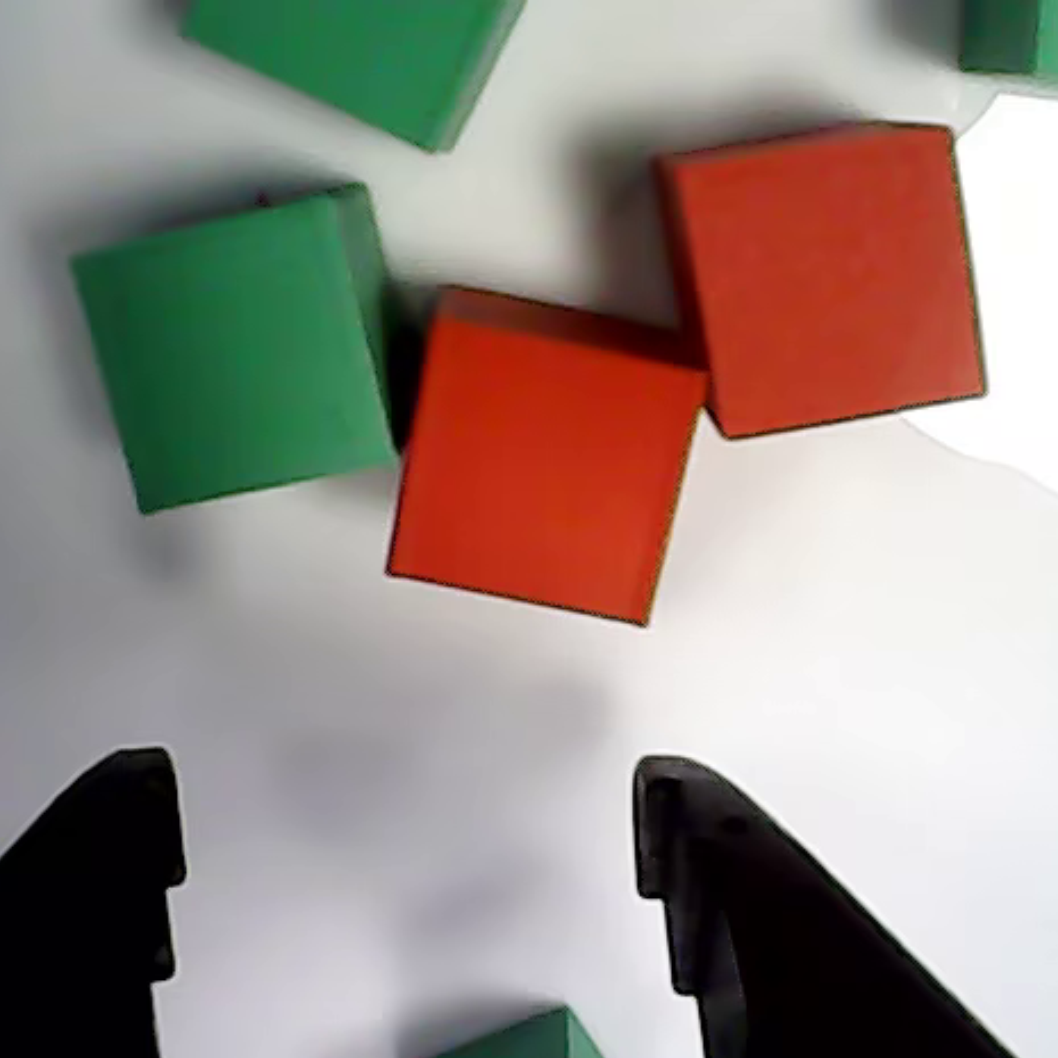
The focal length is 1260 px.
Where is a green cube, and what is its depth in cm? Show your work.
Position in the image: (237, 328)
Edges: (218, 221), (285, 484)
Span in the image = √((285 - 218)² + (484 - 221)²) = 271 px
Real span ≈ 2.1 cm
Depth = focal length × real span / span in the image = 1260 × 2.1 / 271 = 9.8 cm
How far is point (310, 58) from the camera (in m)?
0.084
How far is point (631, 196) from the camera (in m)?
0.101
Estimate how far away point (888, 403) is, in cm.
8.8
